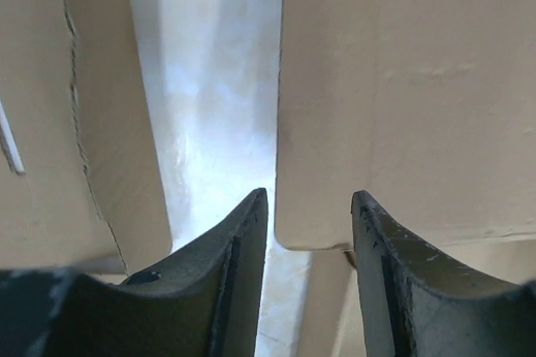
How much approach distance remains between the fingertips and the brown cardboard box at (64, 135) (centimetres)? Roughly 5.2 centimetres
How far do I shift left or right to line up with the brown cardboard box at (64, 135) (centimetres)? 12.6 centimetres left
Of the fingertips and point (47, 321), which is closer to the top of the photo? The fingertips
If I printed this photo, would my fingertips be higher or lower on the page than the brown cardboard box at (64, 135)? Lower
